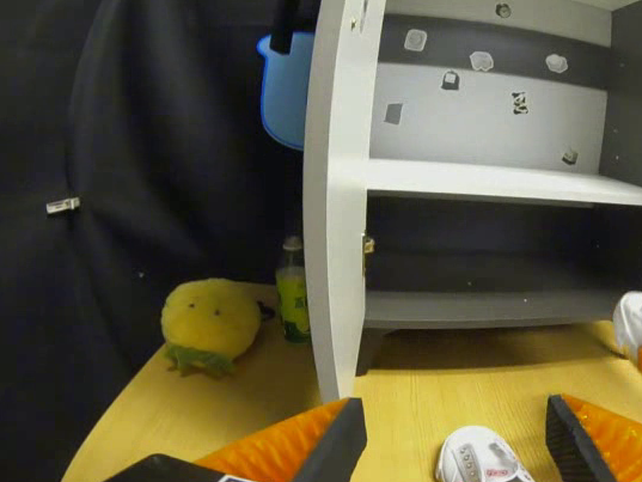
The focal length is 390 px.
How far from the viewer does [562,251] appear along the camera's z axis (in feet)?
2.244

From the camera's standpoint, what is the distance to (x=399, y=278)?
1.996 feet

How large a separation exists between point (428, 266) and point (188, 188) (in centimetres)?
59.1

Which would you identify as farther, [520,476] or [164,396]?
[164,396]

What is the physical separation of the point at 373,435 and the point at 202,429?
22.8cm

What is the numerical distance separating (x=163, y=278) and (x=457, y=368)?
77.1 cm

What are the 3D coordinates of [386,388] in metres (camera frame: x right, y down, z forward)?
(0.081, 0.242, 0.512)

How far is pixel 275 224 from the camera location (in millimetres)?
886

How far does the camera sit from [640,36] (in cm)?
40.7

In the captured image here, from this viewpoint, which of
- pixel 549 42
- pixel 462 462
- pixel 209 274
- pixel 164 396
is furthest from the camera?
pixel 209 274

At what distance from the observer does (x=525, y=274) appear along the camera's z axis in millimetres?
594

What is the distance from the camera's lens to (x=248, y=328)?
608 millimetres

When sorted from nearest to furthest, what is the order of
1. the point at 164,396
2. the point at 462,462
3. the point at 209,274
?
the point at 462,462, the point at 164,396, the point at 209,274

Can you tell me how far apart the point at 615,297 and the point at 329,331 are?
51.7cm

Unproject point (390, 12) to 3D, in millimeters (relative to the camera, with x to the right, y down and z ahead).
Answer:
(93, -495, 606)

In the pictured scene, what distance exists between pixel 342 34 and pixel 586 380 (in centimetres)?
61.1

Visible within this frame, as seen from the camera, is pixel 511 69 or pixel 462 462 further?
pixel 511 69

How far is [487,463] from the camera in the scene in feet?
0.977

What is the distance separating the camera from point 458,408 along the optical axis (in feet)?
1.493

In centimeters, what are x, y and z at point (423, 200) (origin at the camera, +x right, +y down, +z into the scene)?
(19.1, -8.7, 69.4)

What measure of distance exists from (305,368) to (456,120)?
569mm

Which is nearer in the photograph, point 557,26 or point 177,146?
point 557,26

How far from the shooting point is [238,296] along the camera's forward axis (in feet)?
2.050
